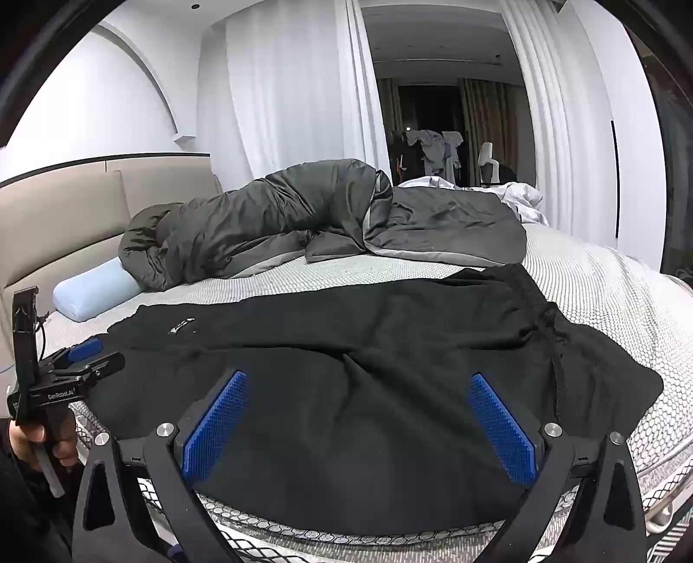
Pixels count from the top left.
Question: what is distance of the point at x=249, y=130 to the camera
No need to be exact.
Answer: 1567 millimeters

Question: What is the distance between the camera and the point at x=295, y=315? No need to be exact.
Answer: 384 millimeters

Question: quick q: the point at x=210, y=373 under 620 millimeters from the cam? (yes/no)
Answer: yes

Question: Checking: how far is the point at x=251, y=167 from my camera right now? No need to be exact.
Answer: 1698 millimeters

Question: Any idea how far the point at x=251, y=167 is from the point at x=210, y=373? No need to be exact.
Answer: 1890 millimeters

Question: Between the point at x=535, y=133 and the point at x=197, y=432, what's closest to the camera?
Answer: the point at x=197, y=432

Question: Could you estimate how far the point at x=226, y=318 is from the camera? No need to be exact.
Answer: 420 millimeters

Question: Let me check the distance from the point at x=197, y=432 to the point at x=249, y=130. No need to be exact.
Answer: 2106 millimeters

